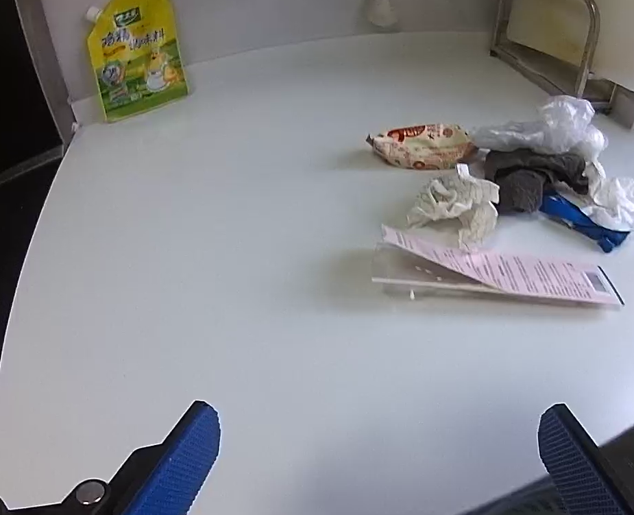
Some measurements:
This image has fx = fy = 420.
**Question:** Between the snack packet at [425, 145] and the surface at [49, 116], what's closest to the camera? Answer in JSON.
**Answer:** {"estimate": "snack packet at [425, 145]"}

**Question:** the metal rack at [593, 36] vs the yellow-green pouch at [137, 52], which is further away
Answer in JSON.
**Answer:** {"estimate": "yellow-green pouch"}

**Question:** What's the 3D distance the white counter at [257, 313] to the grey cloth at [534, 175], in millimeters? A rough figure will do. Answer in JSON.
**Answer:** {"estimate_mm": 247}

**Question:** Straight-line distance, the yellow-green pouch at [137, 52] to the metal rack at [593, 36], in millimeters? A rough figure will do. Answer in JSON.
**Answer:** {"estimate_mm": 580}

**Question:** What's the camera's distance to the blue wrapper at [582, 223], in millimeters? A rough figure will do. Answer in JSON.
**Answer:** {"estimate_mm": 301}

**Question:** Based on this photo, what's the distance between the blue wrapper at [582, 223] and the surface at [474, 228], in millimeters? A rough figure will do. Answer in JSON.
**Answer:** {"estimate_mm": 104}

